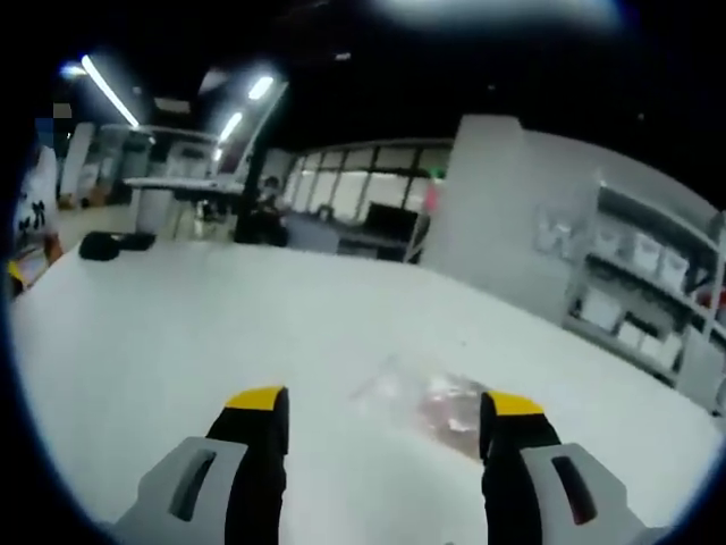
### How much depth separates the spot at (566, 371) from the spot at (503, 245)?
Something like 184.7 centimetres.

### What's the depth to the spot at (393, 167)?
That's 367.8 centimetres.

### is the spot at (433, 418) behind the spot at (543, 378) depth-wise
no

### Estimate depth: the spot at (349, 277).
Somewhere near 52.9 centimetres.

